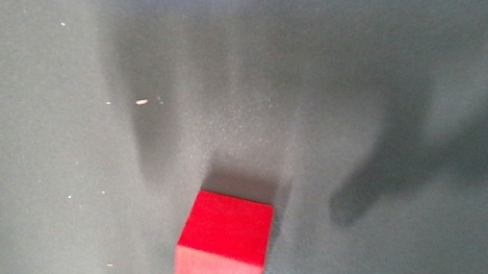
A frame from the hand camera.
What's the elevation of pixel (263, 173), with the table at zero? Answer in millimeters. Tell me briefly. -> Relative to the table, the height of pixel (263, 173) is 0mm.
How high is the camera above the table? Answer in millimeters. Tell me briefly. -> The camera is 125mm above the table.
